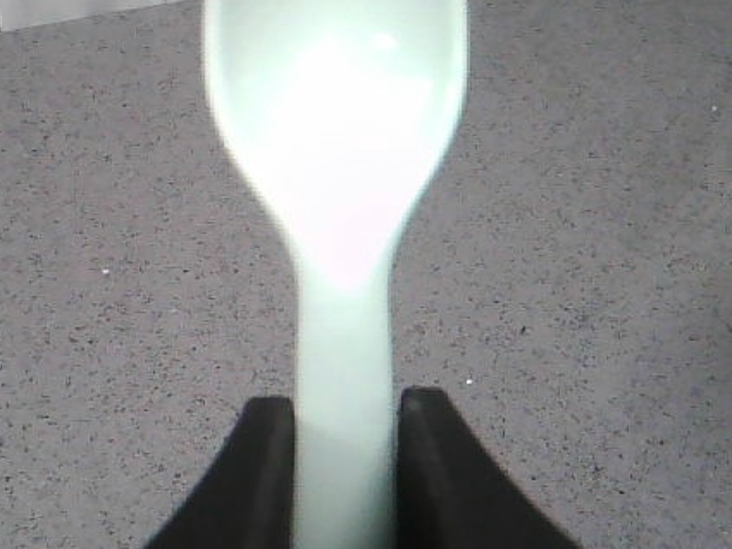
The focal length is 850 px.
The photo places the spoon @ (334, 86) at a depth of 15.6 cm.
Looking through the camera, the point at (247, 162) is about 13.9 cm away.
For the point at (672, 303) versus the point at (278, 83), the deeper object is the point at (672, 303).
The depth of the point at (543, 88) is 67.7 cm.
